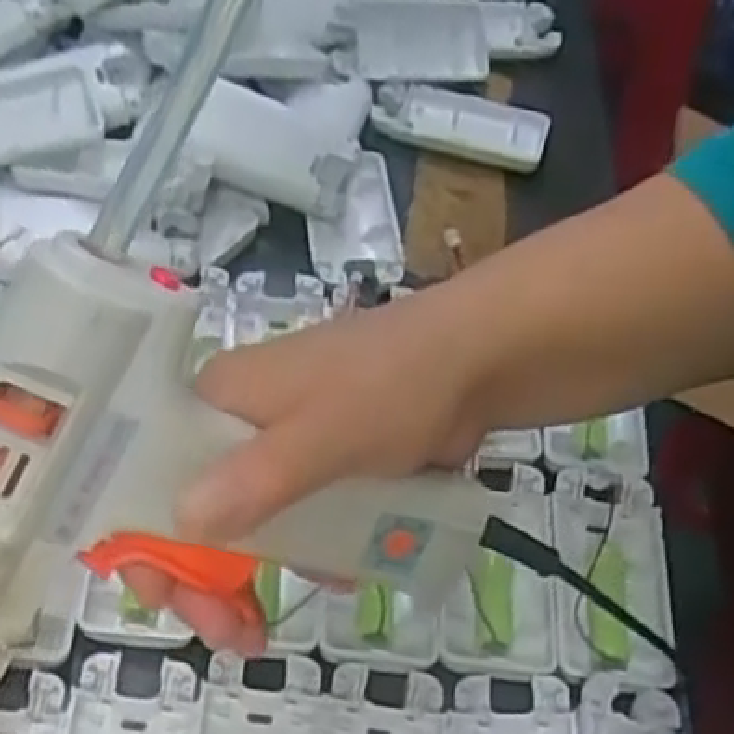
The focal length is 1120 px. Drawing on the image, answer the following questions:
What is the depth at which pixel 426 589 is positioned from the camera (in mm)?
359

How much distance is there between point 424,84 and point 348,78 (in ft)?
0.159

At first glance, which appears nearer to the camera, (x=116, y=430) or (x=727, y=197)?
(x=116, y=430)

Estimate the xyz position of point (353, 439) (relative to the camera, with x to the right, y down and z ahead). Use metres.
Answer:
(-0.004, 0.021, 0.322)

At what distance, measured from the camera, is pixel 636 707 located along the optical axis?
0.420 m

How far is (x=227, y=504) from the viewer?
292 millimetres

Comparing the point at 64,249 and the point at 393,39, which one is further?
the point at 393,39

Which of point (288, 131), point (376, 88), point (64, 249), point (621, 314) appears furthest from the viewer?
point (376, 88)

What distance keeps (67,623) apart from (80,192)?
215mm

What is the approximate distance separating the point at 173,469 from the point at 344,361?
0.060m

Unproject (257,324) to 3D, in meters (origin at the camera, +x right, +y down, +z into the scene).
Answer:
(-0.052, -0.020, 0.529)

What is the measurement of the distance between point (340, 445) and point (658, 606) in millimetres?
209

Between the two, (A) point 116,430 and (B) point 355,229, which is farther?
(B) point 355,229

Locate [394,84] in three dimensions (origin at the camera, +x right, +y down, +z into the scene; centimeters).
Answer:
(1.5, -16.0, 64.7)

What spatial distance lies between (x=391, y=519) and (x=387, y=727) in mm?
109

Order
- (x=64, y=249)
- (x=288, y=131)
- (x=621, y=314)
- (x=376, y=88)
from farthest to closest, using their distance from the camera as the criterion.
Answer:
1. (x=376, y=88)
2. (x=288, y=131)
3. (x=621, y=314)
4. (x=64, y=249)

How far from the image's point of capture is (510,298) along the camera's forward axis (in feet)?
1.149

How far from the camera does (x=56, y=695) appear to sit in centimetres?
39.0

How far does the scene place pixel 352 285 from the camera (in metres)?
0.540

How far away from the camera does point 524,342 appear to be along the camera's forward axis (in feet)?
1.134

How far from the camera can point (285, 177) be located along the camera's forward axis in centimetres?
56.1

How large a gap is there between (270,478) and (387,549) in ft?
0.209

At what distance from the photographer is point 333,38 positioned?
2.118ft
